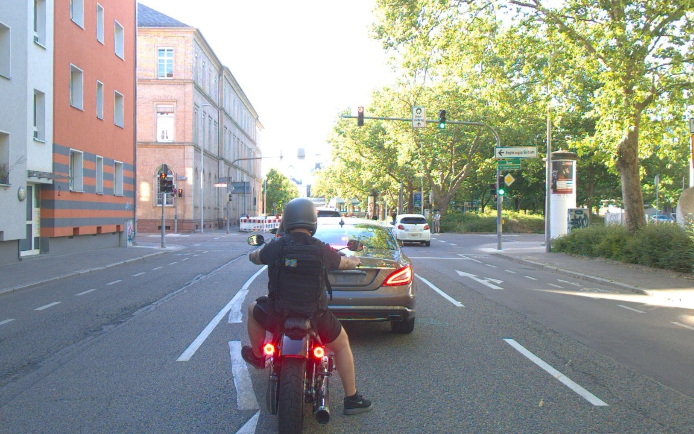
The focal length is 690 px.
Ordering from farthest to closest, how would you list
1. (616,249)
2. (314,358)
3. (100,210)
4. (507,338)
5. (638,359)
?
(100,210) → (616,249) → (507,338) → (638,359) → (314,358)

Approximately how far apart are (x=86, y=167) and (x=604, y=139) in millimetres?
17765

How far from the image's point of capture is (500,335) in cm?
882

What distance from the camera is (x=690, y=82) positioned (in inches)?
831

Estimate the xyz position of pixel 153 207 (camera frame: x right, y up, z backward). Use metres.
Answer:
(-13.49, 0.62, -47.83)

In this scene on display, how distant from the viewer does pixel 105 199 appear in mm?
26749

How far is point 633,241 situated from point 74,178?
1849 centimetres

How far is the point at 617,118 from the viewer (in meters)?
20.3

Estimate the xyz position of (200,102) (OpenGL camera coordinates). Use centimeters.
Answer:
(-1090, 810, -5098)

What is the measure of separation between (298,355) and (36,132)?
1943 cm

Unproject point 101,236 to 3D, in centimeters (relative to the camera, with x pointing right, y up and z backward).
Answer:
(-961, -73, -2679)

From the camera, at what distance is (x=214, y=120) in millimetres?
57825

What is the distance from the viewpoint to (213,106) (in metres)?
56.9

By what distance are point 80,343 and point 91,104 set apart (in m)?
18.6

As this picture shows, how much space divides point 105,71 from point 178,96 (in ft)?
70.1

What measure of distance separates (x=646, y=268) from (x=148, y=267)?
13.9 metres

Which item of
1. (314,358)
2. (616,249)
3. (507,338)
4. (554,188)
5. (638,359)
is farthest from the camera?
(554,188)

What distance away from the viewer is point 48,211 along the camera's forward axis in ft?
71.1

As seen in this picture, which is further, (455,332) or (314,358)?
(455,332)

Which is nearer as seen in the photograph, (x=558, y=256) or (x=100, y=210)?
(x=558, y=256)

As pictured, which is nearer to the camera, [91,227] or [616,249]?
[616,249]

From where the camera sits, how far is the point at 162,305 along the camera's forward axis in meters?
11.7

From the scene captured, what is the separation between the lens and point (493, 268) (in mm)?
20334
